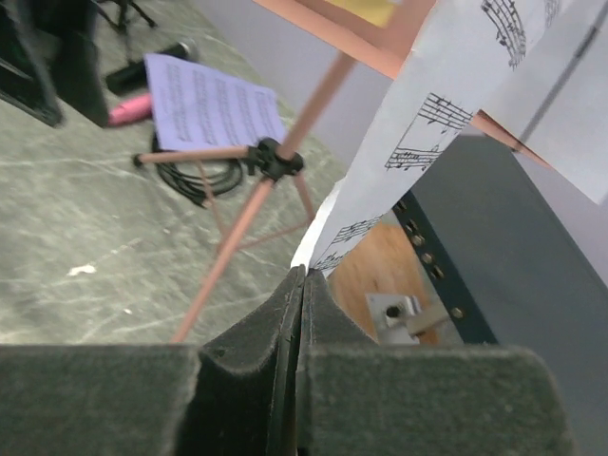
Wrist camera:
Tell which is farther away: the spot at pixel (277,171) or the spot at pixel (169,275). Tell me briefly.
Farther: the spot at pixel (169,275)

i need the depth for the spot at pixel (107,313)
Tell me briefly.
I'd estimate 554 millimetres.

Not the pixel distance, the real one: how far is the spot at pixel (107,313) from the spot at pixel (487,226)? Tell me briefly.
Approximately 508 millimetres.

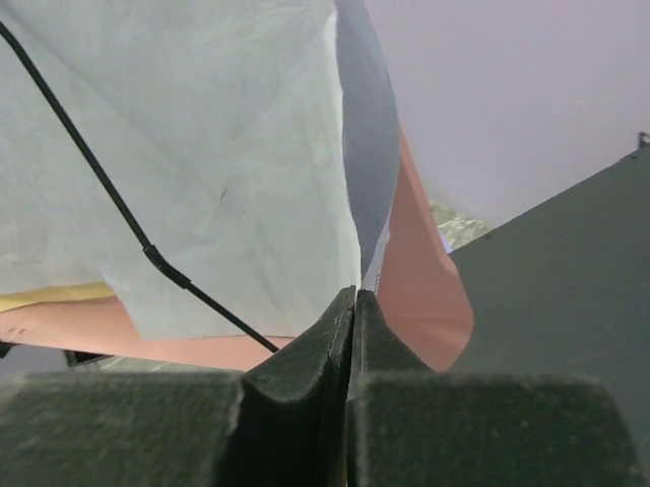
Tell which is farther away: the spot at pixel (150,47) or the spot at pixel (585,278). Tell me briefly.
Farther: the spot at pixel (585,278)

i need the depth for the spot at pixel (605,95)
Tell me briefly.
I'd estimate 457 millimetres.

Not the pixel distance, the real one: how far is the spot at pixel (448,70) from the spot at pixel (161,240)? Tell me briefly.
Approximately 547 millimetres.

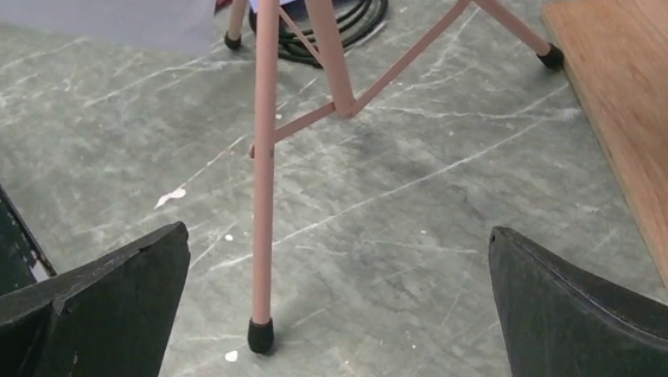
Tell which is farther away: the spot at pixel (576,110) or the spot at pixel (274,59). Tell me briefly.
Farther: the spot at pixel (576,110)

i need the depth for the spot at pixel (266,2)
Tell me briefly.
I'd estimate 308 millimetres.

Not the pixel distance, the real one: how far is the spot at pixel (572,2) from the spot at pixel (534,152)? Tell me briefly.
Approximately 196 millimetres.

